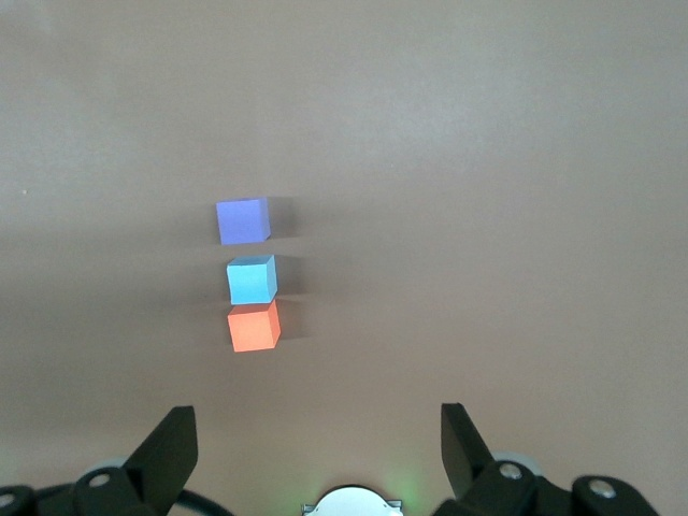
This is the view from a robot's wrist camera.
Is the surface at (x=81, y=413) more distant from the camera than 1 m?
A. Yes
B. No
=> B
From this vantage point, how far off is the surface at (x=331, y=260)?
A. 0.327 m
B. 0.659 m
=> B
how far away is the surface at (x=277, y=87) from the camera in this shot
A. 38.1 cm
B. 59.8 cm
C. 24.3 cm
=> B
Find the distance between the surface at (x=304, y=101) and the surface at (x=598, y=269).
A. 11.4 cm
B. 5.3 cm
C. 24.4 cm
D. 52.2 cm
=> D
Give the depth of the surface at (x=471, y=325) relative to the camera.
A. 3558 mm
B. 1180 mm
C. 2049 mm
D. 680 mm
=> D
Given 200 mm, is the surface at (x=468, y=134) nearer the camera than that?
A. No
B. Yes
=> A
